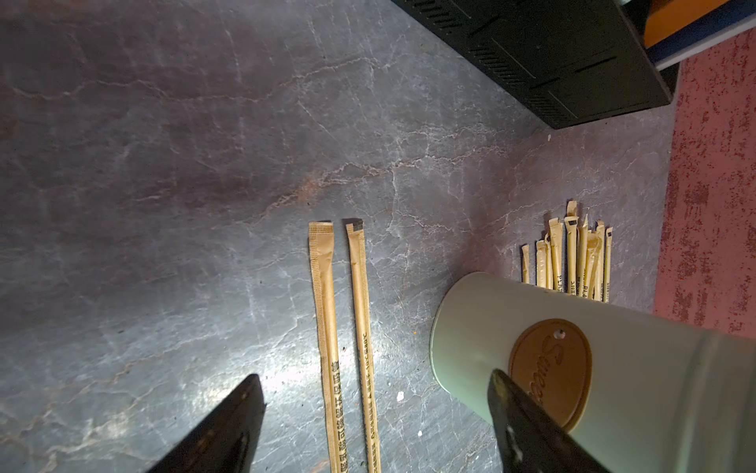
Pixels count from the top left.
1. Sighting down the gripper, is the brown leather-like oval label near (549, 358) within 50 mm of that line?
No
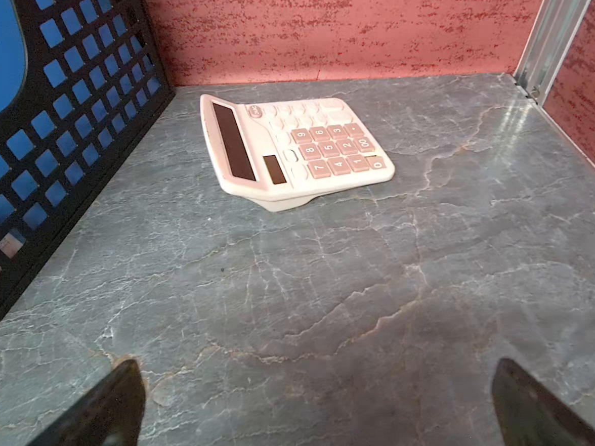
2. Sighting down the gripper, is the calculator near (293, 151) within 50 mm of that line?
Yes
